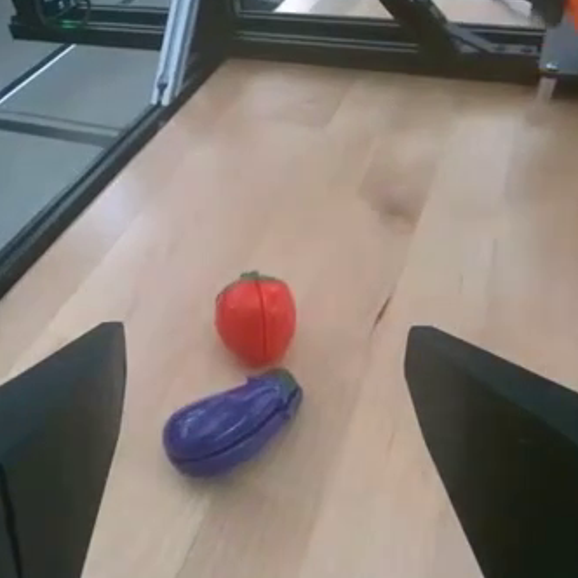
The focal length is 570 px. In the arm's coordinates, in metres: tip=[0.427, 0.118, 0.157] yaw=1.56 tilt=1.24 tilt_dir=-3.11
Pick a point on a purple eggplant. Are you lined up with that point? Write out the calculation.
Purple eggplant: pixel (221, 429)
Going straight down, the gripper lands: below the picture
Error right in the picture ≈ -0.020 m
Error up in the picture ≈ 0.075 m
Picture right, in the arm's axes = (cos(yaw), sin(yaw)) = (cos(1.56), sin(1.56)) = (0.011, 1.000)
Picture up, in the arm's axes = (-sin(yaw), cos(yaw)) = (-1.000, 0.011)
Move = error right * picture right + error up * picture up = -0.020 * (0.011, 1.000) + 0.075 * (-1.000, 0.011) = (-0.075, -0.019) m
Goal = tip + move = (0.427, 0.118) + (-0.075, -0.019) = (0.352, 0.099) m
Length of the move = sqrt((-0.075)^2 + (-0.019)^2) = 0.077 m
Lined up (within 0.02 m)? 0.077 >= 0.02, so no
